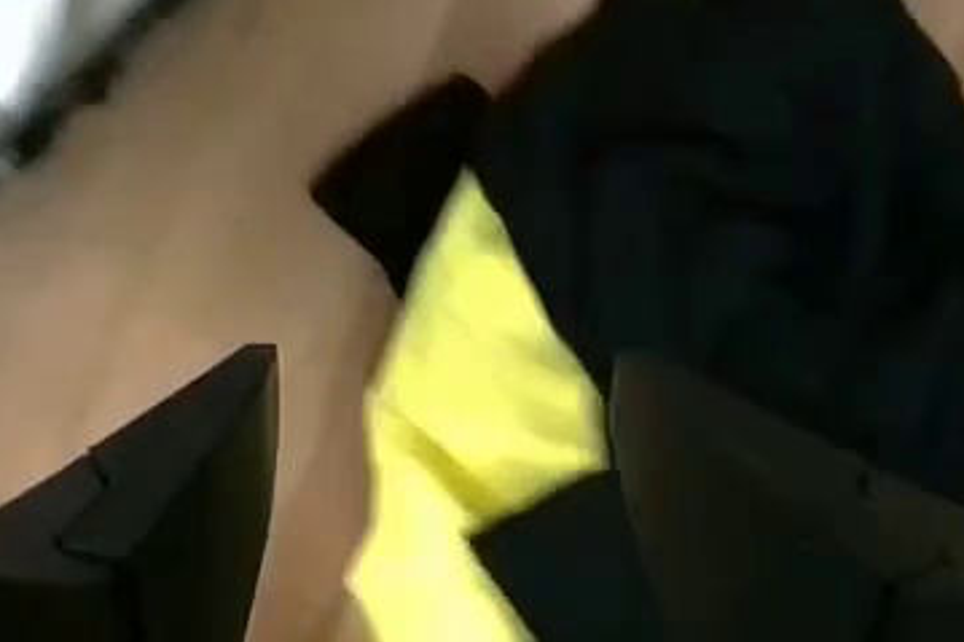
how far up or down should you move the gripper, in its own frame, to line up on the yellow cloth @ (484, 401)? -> down 8.3 cm
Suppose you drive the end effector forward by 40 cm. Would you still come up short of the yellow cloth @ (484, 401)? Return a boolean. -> false
